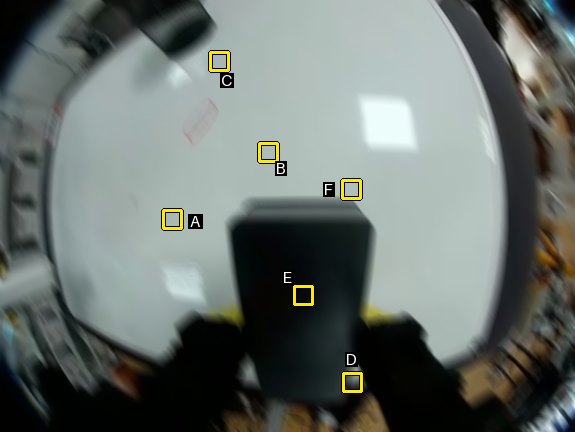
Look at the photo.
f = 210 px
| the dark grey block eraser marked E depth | 0.073 m |
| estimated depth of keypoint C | 0.186 m |
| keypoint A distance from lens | 0.202 m |
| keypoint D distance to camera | 0.189 m |
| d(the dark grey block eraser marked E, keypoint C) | 0.254 m |
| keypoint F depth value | 0.178 m |
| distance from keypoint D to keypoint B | 0.278 m |
